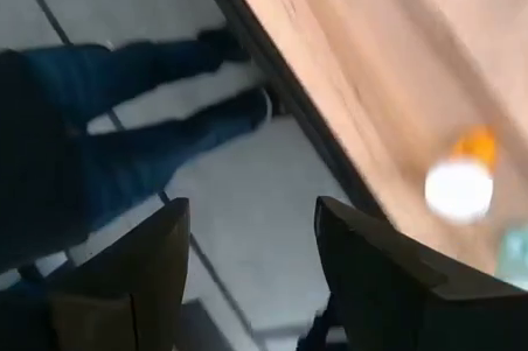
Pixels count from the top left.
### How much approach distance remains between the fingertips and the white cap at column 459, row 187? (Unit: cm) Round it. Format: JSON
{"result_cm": 6}

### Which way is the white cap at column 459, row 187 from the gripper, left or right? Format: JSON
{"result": "right"}

